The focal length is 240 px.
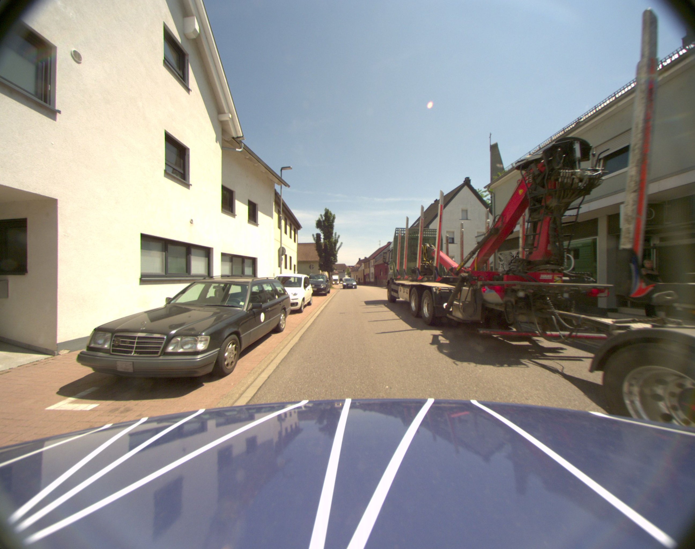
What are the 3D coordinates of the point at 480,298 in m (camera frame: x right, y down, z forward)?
(2.75, 0.45, 5.08)

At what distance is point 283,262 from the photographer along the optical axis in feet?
58.9

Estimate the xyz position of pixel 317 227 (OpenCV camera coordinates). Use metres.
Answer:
(-3.91, -6.21, 30.29)

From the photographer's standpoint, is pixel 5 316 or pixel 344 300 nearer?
pixel 5 316

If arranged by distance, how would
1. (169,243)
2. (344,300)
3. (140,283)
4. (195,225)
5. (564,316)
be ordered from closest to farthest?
(564,316), (140,283), (169,243), (195,225), (344,300)

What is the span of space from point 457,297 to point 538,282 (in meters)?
2.04

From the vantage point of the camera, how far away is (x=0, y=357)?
415cm

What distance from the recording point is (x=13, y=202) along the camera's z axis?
375 centimetres

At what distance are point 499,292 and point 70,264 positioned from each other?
25.4 feet

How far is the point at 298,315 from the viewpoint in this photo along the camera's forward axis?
31.3ft

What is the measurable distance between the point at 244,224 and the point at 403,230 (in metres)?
7.54

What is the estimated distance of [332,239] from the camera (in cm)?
3019

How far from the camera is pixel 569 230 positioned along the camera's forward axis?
14.1 ft

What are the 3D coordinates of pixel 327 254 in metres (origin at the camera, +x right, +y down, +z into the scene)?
(-2.59, -2.75, 29.62)

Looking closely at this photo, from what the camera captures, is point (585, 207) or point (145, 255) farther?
point (145, 255)

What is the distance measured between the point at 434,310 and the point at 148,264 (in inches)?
298

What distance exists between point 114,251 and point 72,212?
992 mm

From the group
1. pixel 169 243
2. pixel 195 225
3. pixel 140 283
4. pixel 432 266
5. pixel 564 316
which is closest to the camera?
pixel 564 316

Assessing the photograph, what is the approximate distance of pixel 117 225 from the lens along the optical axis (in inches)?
205

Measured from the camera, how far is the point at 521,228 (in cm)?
530

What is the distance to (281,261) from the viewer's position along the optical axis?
49.8 feet

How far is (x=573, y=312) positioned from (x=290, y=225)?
20.1 meters

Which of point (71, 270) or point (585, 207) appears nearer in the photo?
point (585, 207)
